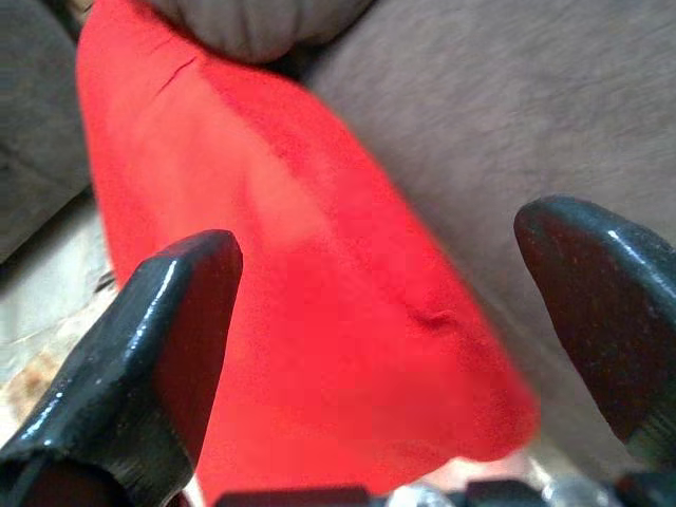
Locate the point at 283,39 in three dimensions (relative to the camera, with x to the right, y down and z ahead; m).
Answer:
(-0.028, -0.108, 0.219)

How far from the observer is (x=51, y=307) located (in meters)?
0.895

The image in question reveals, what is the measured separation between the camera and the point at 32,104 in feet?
2.471

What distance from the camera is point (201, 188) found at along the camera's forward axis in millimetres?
176

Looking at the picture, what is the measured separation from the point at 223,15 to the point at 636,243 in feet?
0.676

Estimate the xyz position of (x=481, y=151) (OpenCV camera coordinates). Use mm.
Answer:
(54, -37, 160)

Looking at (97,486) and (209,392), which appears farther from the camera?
(209,392)

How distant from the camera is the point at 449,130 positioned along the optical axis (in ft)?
0.551

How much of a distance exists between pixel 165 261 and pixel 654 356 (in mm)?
78

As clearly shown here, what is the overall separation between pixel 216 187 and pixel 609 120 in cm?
14.2

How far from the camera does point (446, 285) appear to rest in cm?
13.3

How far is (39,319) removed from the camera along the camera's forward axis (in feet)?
2.933

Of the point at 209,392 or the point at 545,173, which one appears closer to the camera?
the point at 209,392

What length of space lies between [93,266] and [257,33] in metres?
0.844

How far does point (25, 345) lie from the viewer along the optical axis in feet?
2.875

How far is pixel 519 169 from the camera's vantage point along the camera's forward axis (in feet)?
0.500

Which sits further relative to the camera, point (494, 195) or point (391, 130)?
point (391, 130)

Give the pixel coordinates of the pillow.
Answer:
(317, 285)
